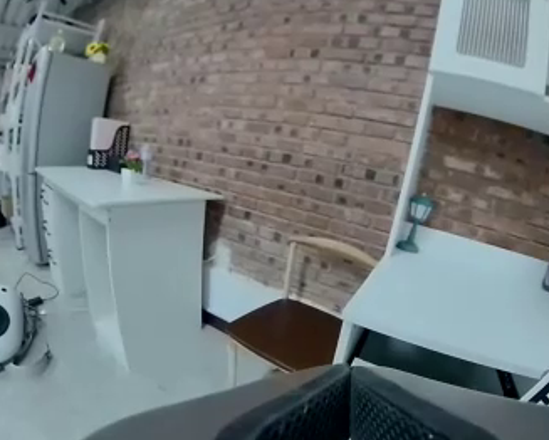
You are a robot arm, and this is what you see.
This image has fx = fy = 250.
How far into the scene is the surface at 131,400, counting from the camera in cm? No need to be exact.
about 88 centimetres

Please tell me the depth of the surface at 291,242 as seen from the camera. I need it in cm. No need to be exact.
about 99 centimetres

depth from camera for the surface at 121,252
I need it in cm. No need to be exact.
about 92 centimetres

